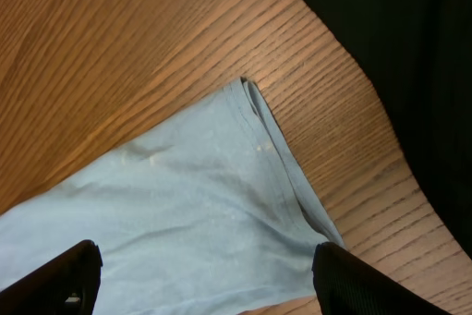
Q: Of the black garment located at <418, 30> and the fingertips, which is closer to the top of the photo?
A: the black garment located at <418, 30>
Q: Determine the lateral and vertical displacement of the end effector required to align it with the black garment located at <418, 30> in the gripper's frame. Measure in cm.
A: 13.4 centimetres right, 6.1 centimetres up
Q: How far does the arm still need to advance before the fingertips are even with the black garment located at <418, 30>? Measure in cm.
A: approximately 13.2 centimetres
